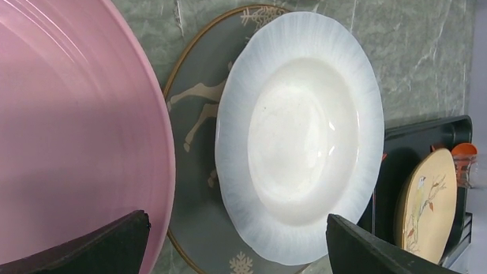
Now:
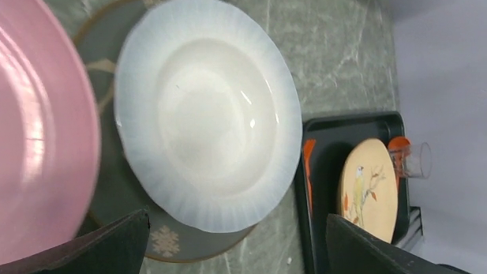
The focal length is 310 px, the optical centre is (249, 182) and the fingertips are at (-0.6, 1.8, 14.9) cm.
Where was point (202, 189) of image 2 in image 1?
[277, 218]
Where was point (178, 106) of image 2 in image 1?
[264, 130]
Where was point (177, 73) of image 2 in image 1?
[267, 94]
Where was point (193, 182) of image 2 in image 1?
[270, 211]
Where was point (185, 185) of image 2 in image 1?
[263, 213]
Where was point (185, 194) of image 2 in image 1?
[262, 222]
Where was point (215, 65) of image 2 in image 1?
[304, 84]
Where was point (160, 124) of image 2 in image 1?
[248, 148]
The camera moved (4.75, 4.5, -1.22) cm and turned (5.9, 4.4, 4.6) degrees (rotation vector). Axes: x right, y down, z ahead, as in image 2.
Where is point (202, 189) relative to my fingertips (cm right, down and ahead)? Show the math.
Same point in image 1: (277, 218)
Lens distortion: small
Corrected for the turn = (277, 218) rotated by (-5.9, -4.4, -4.6) degrees = (258, 249)
Parallax in y = 249 − 189 = 60 px
Pixels from centre = 249 − 182 = 67 px
Depth = (focal length × move down − pixels from centre × move ahead) ÷ parallax = (310 × 4.5 − 67 × (-1.22)) ÷ 60 = (1395 − (-81.74)) ÷ 60 = 1476.74 ÷ 60 = 24.6 cm
Right of the camera = (x − centre x) × depth ÷ focal length = (202 − 249) × 24.6 ÷ 310 = -3.7 cm
Down from the camera = (y − centre y) × depth ÷ focal length = (189 − 182) × 24.6 ÷ 310 = 0.6 cm
Offset = (right, down, depth) − fingertips = (-3.7, 0.6, 24.6) − (-0.6, 1.8, 14.9) = (-3.1, -1.2, 9.7) cm
Between the fingers? no
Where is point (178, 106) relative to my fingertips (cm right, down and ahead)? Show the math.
Same point in image 1: (264, 130)
Lens distortion: small
Corrected for the turn = (264, 130) rotated by (-5.9, -4.4, -4.6) degrees = (237, 162)
Parallax in x = 237 − 178 = 59 px
Pixels from centre = 237 − 249 = -12 px
Depth = (focal length × move right − pixels from centre × move ahead) ÷ parallax = (310 × 4.75 − (-12) × (-1.22)) ÷ 59 = (1472.5 − 14.64) ÷ 59 = 1457.86 ÷ 59 = 24.7 cm
Right of the camera = (x − centre x) × depth ÷ focal length = (178 − 249) × 24.7 ÷ 310 = -5.7 cm
Down from the camera = (y − centre y) × depth ÷ focal length = (106 − 182) × 24.7 ÷ 310 = -6.1 cm
Offset = (right, down, depth) − fingertips = (-5.7, -6.1, 24.7) − (-0.6, 1.8, 14.9) = (-5.1, -7.9, 9.8) cm
Between the fingers? no
